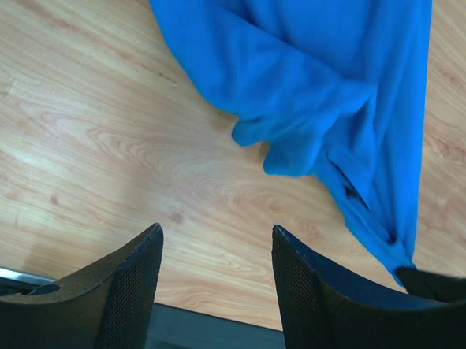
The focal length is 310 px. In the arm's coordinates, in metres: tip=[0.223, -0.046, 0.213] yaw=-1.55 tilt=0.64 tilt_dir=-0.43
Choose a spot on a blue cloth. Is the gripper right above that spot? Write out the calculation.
Blue cloth: pixel (321, 78)
Where the gripper would land: (159, 158)
Offset right in the picture ≈ 0.155 m
Offset up in the picture ≈ 0.084 m
Picture right, in the arm's axes = (cos(yaw), sin(yaw)) = (cos(-1.55), sin(-1.55)) = (0.021, -1.000)
Picture up, in the arm's axes = (-sin(yaw), cos(yaw)) = (1.000, 0.021)
Move = offset right * picture right + offset up * picture up = 0.155 * (0.021, -1.000) + 0.084 * (1.000, 0.021) = (0.087, -0.153) m
Target = tip + move = (0.223, -0.046) + (0.087, -0.153) = (0.310, -0.199) m
Distance to move = sqrt(0.087^2 + (-0.153)^2) = 0.176 m
Lined up (within 0.02 m)? 0.176 >= 0.02, so no
